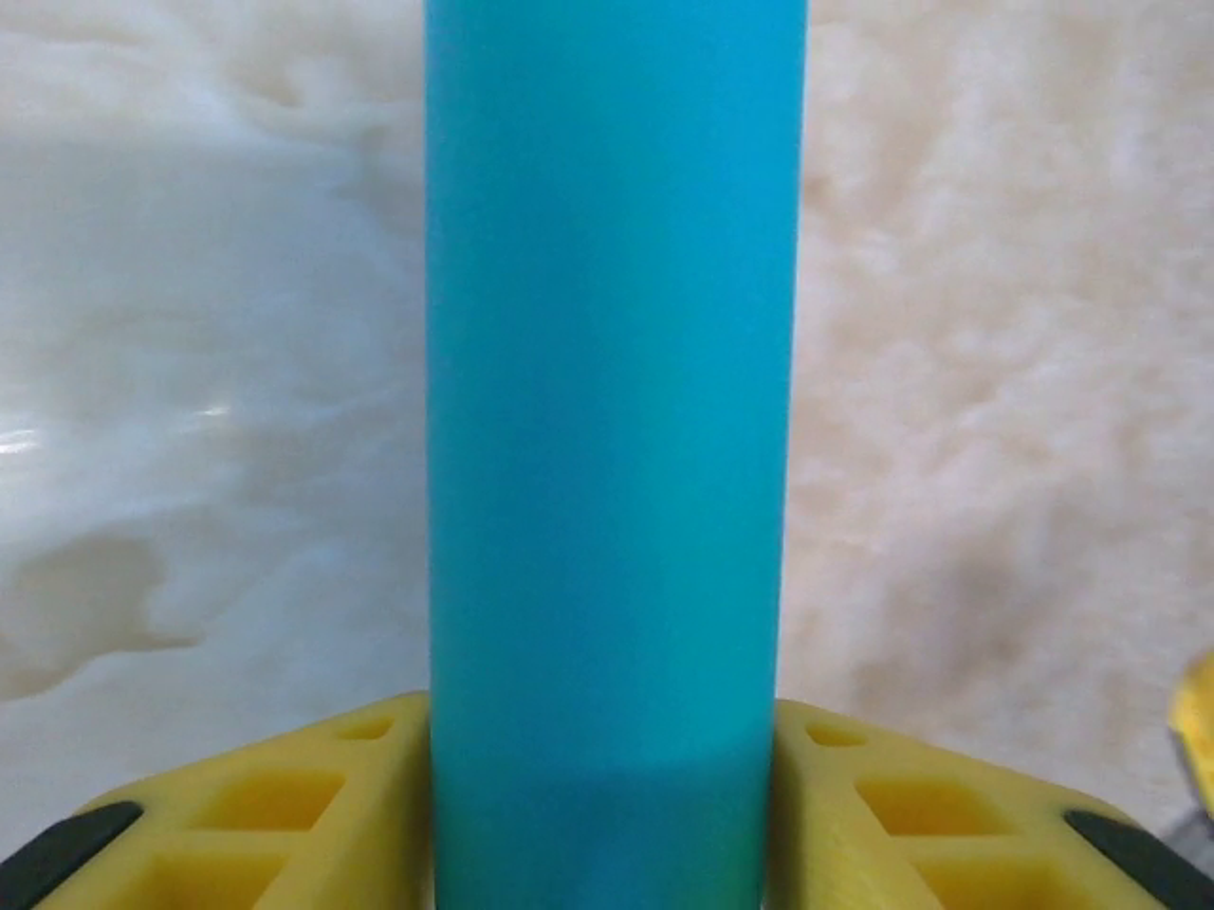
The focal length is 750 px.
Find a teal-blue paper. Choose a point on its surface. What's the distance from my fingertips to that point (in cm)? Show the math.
Where the fingertips would meet: at (600, 733), depth ≈ 9.4 cm
Teal-blue paper: at (613, 141), depth ≈ 5.9 cm
Ahead = object depth - fingertip depth = 5.9 - 9.4 = -3.5 cm
Right of the fingertips ≈ 0.1 cm
Down from the fingertips ≈ -6.0 cm
Total distance = √(ahead² + right² + down²) = √((-3.5)² + 0.1² + (-6.0)²) = 6.9 cm
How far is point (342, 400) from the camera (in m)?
0.161
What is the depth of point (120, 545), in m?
0.142
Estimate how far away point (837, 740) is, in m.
0.080
